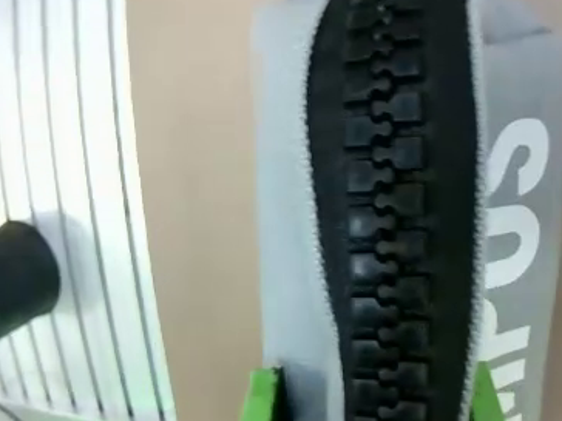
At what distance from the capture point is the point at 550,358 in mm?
170

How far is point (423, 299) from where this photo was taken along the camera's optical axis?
0.296 feet

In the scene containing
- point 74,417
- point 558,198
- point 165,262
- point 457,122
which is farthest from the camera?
point 74,417

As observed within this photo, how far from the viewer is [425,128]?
0.09 metres

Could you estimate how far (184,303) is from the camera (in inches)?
8.35

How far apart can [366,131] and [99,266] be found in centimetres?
34.8

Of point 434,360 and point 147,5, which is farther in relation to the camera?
point 147,5

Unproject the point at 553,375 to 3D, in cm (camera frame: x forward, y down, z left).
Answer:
(17.1, 5.6, -9.3)

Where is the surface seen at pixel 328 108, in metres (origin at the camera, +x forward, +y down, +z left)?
(0.092, -0.017, -0.008)

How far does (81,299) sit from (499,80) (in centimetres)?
36.5

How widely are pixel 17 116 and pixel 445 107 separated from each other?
1.269 feet

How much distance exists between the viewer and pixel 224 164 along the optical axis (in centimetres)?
19.4

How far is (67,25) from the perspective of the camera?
1.198 ft

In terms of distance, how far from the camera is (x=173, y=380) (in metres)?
0.22

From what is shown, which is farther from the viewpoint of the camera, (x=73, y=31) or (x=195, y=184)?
(x=73, y=31)

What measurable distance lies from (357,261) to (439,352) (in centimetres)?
2.1

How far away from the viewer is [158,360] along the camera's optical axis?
400 millimetres

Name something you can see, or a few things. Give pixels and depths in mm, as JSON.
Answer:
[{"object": "pencil case", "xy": [524, 110], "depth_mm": 137}]
